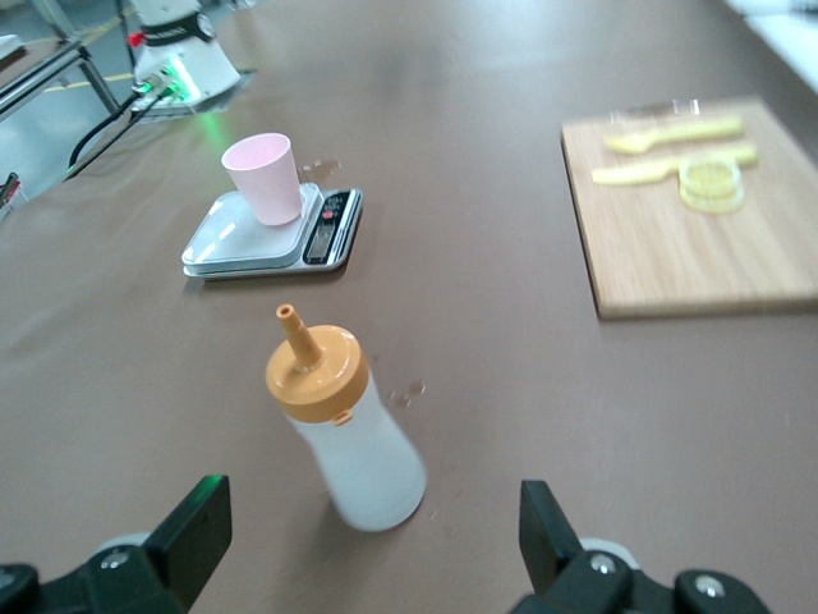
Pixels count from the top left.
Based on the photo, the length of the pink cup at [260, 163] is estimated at 0.10 metres.
